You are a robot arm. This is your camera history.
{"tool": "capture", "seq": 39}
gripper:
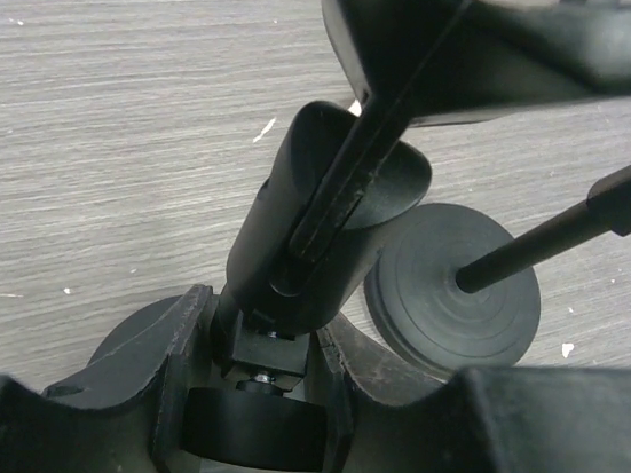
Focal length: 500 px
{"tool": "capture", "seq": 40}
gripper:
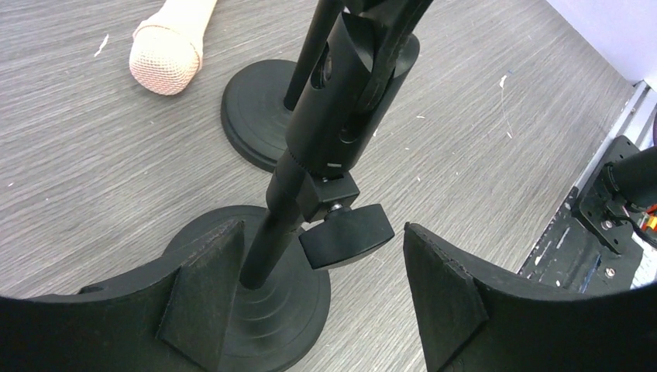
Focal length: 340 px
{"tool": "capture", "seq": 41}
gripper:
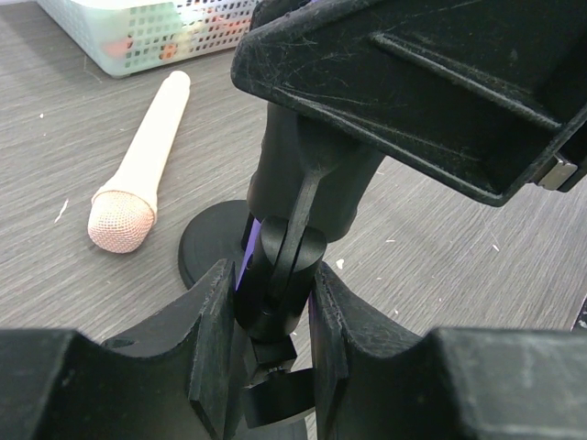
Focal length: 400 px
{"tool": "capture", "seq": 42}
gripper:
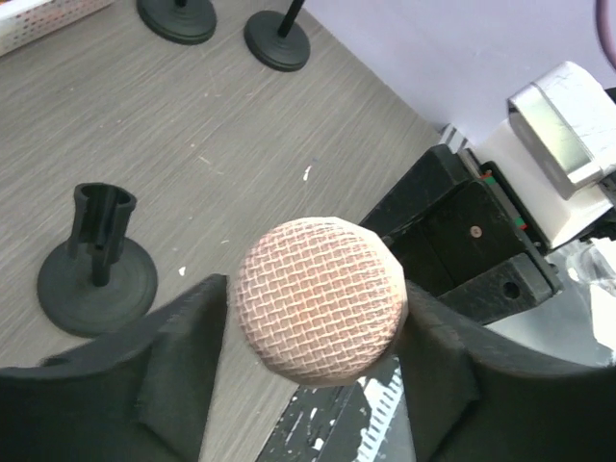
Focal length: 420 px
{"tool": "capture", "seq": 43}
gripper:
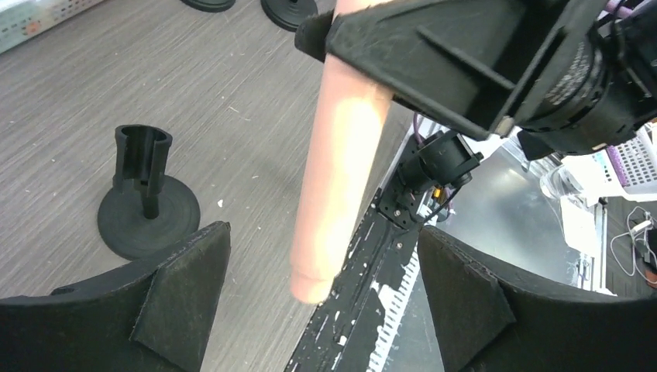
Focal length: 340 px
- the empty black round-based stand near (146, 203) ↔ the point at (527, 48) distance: 13.9 inches
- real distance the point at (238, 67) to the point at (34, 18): 10.0 inches
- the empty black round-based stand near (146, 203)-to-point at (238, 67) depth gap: 7.8 inches
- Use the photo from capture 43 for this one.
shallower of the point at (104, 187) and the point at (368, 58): The point at (368, 58)
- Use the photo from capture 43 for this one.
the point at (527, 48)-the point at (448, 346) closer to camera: The point at (448, 346)
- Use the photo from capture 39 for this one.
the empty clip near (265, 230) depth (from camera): 3.3 inches
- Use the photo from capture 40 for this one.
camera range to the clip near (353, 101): 3.9 inches
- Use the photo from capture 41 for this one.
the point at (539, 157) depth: 3.9 inches
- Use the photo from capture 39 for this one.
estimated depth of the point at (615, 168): 15.9 inches
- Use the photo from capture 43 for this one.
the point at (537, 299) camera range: 2.5 inches
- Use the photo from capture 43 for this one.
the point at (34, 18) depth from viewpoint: 15.7 inches
